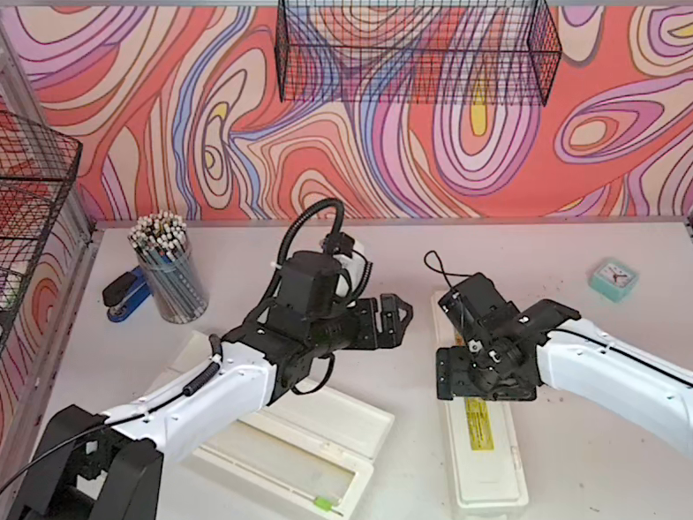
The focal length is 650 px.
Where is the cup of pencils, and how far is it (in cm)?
(161, 240), 95.3 cm
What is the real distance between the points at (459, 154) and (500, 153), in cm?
7.4
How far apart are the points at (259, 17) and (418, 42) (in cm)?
24.2
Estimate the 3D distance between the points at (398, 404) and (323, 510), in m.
0.249
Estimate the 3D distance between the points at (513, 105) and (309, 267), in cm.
58.5
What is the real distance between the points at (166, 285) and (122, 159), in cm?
29.4
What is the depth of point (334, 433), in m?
0.879
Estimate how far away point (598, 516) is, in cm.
87.8
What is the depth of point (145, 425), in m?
0.502
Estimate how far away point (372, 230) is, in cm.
125.5
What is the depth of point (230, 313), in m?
1.092
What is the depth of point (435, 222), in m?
1.263
